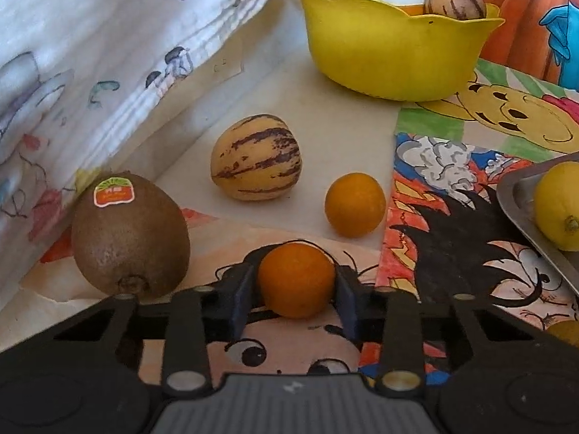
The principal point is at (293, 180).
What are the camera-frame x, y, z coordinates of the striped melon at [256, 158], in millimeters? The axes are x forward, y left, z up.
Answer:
188, 20, 14
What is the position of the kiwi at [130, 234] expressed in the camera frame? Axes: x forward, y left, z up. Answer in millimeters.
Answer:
136, 66, -19
